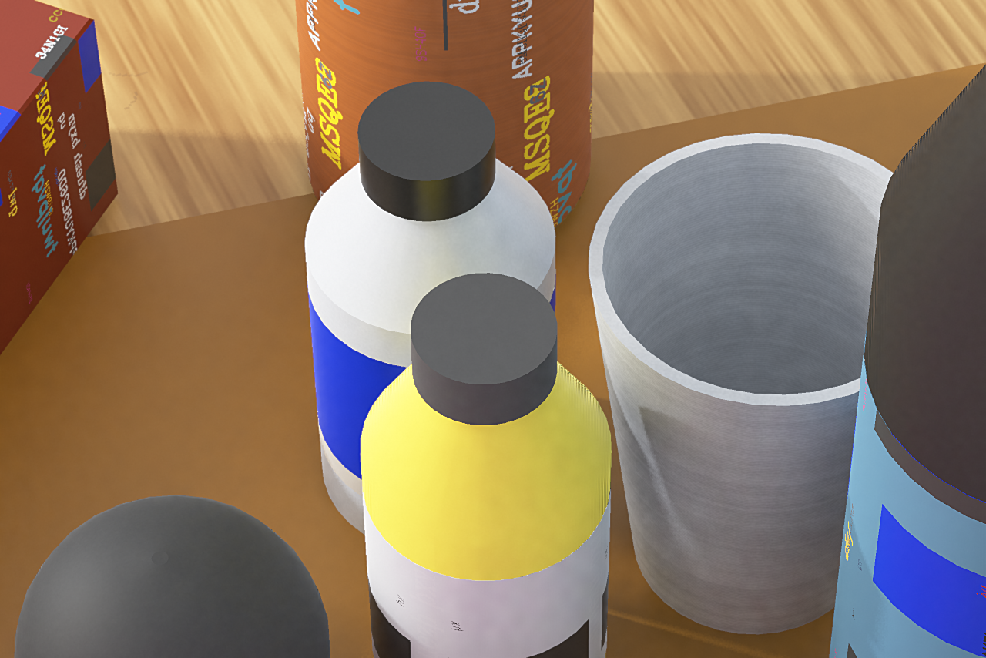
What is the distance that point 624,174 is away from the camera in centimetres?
88.9

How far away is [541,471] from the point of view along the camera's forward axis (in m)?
0.701

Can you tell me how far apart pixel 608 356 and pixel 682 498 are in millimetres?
38

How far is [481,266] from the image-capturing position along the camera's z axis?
74.7 cm

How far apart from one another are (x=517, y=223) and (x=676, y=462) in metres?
0.064

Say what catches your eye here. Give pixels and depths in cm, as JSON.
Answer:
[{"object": "bottle", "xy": [487, 486], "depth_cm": 69.8}]

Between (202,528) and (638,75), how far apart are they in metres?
0.237

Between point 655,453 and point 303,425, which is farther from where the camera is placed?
point 303,425

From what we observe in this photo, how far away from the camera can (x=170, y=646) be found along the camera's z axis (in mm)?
715

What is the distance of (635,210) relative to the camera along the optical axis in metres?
0.755

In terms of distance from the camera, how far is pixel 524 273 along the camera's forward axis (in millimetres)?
754

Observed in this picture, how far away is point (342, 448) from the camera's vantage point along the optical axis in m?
0.794

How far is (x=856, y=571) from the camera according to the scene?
684 millimetres

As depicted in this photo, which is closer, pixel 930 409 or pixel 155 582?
pixel 930 409

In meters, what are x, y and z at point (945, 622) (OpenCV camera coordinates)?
(0.088, 0.057, 0.661)

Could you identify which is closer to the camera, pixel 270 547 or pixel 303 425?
pixel 270 547

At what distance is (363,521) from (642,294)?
3.62 inches

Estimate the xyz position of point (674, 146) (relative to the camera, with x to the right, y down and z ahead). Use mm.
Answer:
(48, -48, 896)
